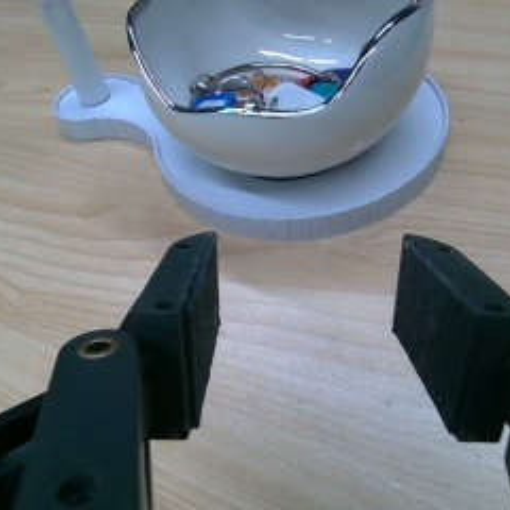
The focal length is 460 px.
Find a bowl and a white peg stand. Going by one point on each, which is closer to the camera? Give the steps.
Bowl: at (226, 47), depth ~ 25.9 cm
White peg stand: at (324, 205), depth ~ 22.0 cm
Compare the depths: 22.0 < 25.9
Closer: white peg stand
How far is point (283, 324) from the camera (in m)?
0.199
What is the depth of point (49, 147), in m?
0.309
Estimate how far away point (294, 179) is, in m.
0.236
